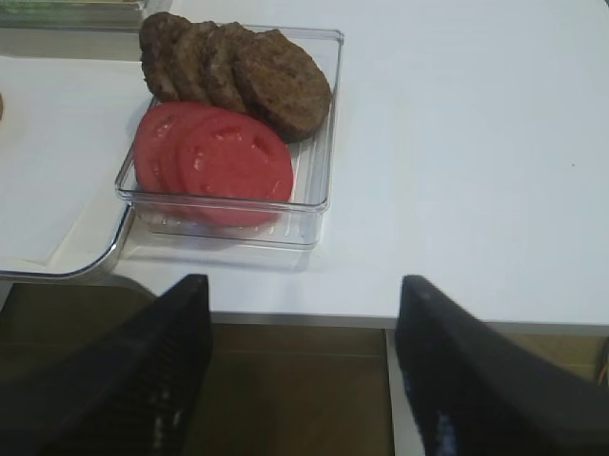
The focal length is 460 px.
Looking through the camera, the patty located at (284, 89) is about 36 centimetres away.
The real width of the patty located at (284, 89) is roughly 8 centimetres.
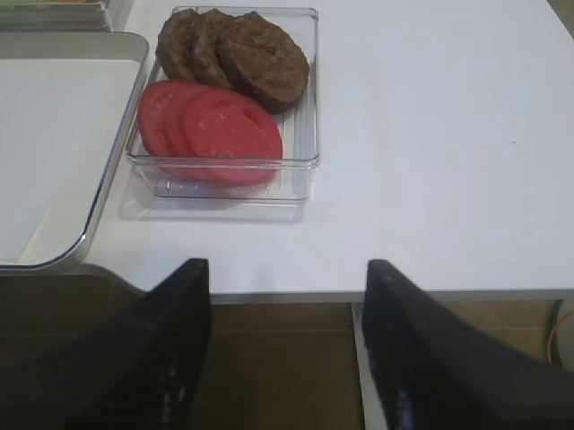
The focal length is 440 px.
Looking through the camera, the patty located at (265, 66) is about 35 centimetres away.
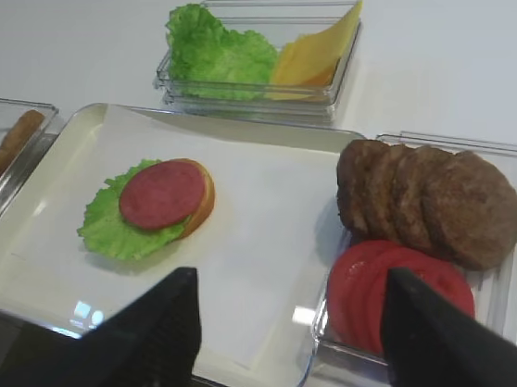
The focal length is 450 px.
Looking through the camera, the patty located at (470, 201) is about 35 centimetres away.
